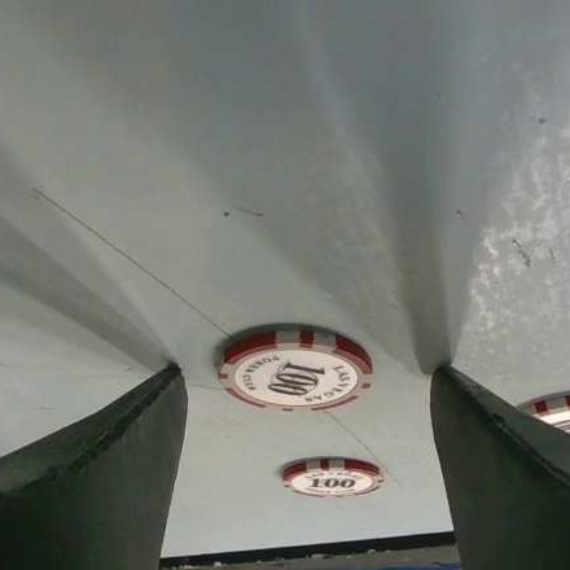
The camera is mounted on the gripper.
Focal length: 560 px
The off-center distance of the red-and-white chip near (290, 369) from the gripper centerline is 0.4 centimetres left.
The depth of the red-and-white chip near (290, 369) is 14.0 centimetres.
